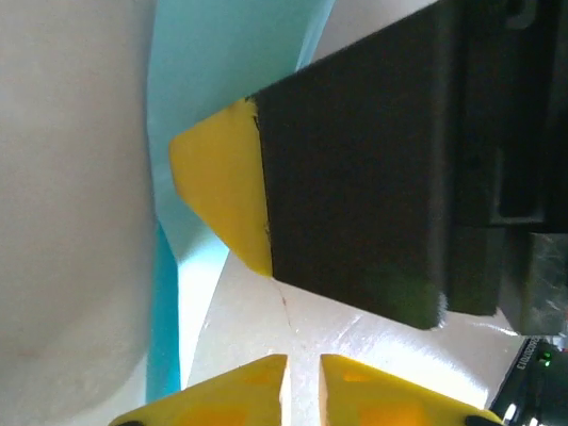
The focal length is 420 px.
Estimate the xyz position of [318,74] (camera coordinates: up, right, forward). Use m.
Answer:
(0.023, 0.006, 0.069)

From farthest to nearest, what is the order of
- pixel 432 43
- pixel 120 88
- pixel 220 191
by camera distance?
pixel 120 88
pixel 220 191
pixel 432 43

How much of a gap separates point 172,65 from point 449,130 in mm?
85

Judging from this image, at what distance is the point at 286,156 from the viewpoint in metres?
0.07

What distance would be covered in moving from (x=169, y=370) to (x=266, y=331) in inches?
1.49

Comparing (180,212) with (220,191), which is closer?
(220,191)

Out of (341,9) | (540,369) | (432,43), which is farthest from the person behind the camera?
(540,369)

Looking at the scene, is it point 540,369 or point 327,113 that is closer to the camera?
point 327,113

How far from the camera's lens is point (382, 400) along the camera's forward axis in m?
0.07

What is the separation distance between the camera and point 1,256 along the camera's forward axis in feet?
0.32

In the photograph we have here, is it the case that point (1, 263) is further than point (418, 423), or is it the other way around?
point (1, 263)

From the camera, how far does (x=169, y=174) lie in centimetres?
12.1

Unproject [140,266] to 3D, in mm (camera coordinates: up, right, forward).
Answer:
(-15, -40, 118)

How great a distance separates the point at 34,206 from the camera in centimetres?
10.0

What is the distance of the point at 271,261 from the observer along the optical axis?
8.3 centimetres

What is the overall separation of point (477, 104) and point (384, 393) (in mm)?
51

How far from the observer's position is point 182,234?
12.6 cm

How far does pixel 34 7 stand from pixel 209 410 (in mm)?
96

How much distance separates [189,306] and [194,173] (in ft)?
0.17

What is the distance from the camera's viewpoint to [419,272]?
0.235ft

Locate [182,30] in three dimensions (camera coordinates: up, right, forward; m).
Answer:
(0.053, -0.029, 0.122)

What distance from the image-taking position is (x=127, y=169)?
114 millimetres

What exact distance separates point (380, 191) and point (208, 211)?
1.57 inches
